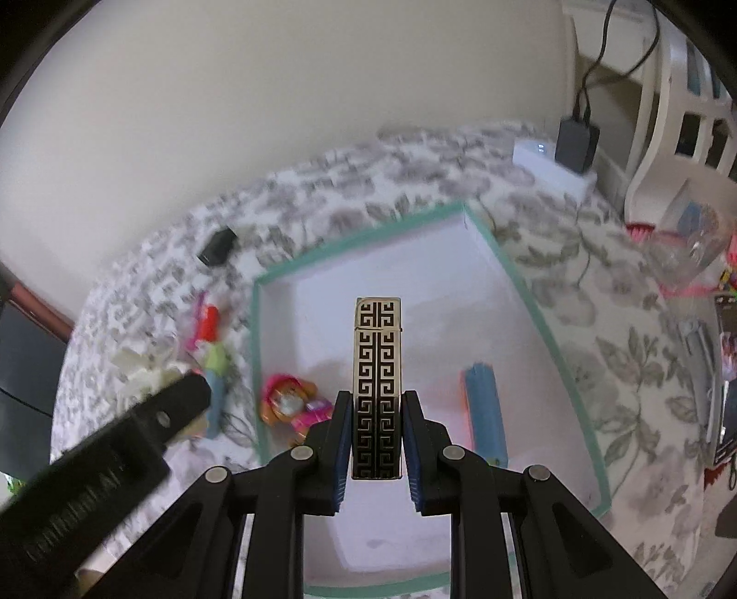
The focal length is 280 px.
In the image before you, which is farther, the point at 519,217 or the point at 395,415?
the point at 519,217

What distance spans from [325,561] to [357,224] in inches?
13.63

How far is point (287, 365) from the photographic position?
257 millimetres

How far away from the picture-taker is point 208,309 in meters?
0.303

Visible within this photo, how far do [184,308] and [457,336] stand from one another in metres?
0.366

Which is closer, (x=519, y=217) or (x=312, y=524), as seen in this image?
(x=312, y=524)

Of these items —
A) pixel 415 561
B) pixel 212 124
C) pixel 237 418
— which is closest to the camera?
pixel 415 561

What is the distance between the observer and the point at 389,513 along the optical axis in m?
0.177

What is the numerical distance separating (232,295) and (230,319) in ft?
0.114

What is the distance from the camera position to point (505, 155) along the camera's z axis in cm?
32.9

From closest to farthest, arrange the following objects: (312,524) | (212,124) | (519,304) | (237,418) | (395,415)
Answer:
(395,415) < (312,524) < (519,304) < (237,418) < (212,124)

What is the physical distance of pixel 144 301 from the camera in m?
0.400

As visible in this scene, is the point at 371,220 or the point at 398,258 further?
the point at 371,220

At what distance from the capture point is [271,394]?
20.6cm

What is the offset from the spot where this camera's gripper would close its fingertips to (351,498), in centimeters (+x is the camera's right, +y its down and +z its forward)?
(-1.8, 9.7, 5.9)

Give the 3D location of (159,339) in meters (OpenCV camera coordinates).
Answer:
(-0.319, 0.022, 0.335)

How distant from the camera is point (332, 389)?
0.771 feet

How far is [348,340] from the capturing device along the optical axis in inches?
9.93

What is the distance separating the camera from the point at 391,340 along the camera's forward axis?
0.409 ft

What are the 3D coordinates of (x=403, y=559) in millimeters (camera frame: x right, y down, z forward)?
(22, 174, 157)

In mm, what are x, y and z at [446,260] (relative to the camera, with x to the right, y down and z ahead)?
(71, -63, 266)

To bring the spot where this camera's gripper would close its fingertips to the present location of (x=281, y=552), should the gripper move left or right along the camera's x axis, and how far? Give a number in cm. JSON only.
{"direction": "left", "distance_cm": 2.0}

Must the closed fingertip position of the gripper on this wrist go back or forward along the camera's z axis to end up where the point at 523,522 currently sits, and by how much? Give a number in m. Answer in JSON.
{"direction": "back", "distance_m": 0.076}

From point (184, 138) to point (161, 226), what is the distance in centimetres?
25.9

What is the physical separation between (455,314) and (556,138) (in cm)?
52.1

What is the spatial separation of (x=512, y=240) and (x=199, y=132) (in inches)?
22.60

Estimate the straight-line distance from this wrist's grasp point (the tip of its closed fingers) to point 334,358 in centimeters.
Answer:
12.4
